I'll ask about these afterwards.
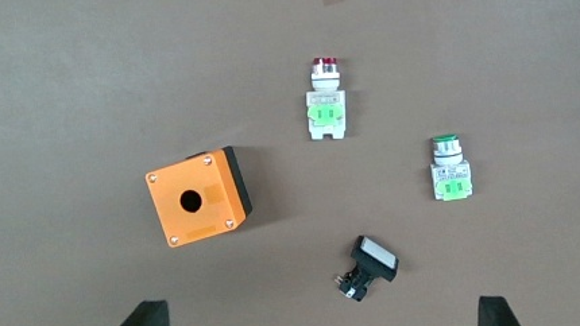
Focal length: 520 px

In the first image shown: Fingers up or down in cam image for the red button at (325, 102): Up.
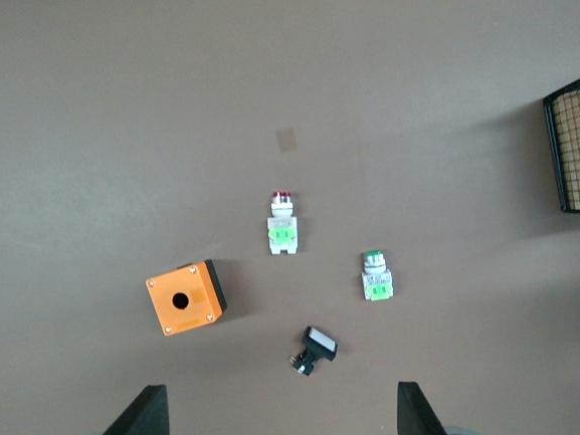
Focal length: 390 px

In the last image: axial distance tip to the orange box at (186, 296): 13.1 inches.
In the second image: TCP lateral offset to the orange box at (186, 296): 5.8 inches to the left.
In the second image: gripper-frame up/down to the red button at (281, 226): 2.2 inches up.
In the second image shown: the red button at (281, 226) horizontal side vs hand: Left.
